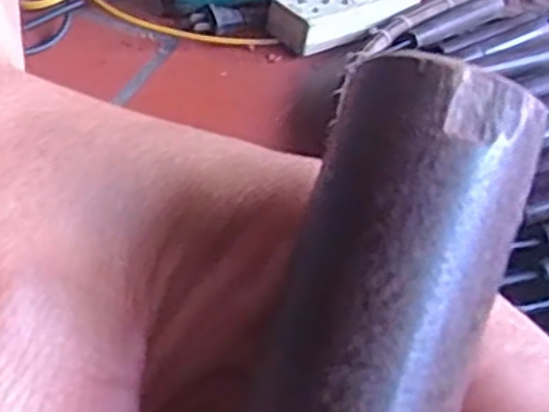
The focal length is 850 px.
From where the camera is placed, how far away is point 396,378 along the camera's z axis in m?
0.08

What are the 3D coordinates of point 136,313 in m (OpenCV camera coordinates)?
(-0.016, 0.013, 0.100)

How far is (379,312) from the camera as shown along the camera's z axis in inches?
3.22

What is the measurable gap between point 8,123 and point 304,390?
0.06 metres

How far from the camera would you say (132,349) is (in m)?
0.10

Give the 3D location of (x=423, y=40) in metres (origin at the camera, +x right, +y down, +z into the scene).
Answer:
(0.113, -0.128, 0.668)

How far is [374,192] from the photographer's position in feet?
0.28

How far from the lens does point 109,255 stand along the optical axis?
0.10m

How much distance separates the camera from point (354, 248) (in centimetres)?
8.5

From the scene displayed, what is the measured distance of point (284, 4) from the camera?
2.226 feet

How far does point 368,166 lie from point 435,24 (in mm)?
614

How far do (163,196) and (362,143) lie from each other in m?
0.03

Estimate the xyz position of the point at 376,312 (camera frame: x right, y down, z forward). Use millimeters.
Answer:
(9, 10, 82)

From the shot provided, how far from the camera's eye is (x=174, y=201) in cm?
10.6

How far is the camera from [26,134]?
0.11 m
